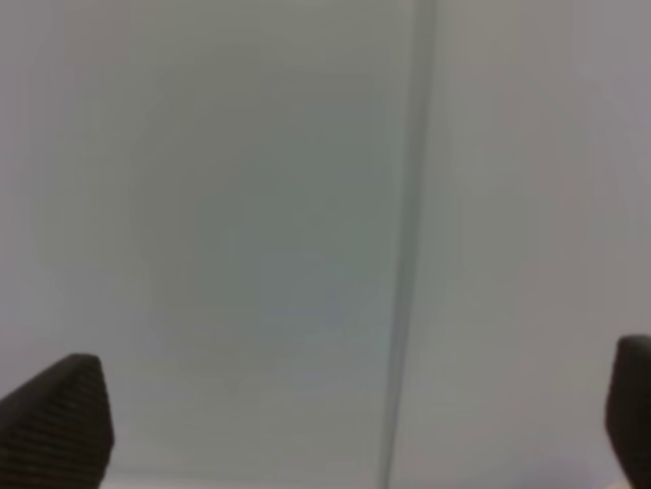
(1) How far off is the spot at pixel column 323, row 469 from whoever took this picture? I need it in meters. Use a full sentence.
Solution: From the lens, the spot at pixel column 323, row 469 is about 0.558 m away.
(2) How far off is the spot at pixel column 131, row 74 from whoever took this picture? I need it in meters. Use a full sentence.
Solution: From the lens, the spot at pixel column 131, row 74 is about 0.459 m away.
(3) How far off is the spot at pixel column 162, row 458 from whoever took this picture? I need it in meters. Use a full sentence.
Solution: From the lens, the spot at pixel column 162, row 458 is about 0.557 m away.
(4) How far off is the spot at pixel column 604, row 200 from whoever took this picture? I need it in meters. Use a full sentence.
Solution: From the lens, the spot at pixel column 604, row 200 is about 0.487 m away.
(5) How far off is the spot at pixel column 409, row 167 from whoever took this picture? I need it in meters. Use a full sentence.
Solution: From the lens, the spot at pixel column 409, row 167 is about 0.478 m away.
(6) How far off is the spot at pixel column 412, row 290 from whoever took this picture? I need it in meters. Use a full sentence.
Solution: From the lens, the spot at pixel column 412, row 290 is about 0.507 m away.
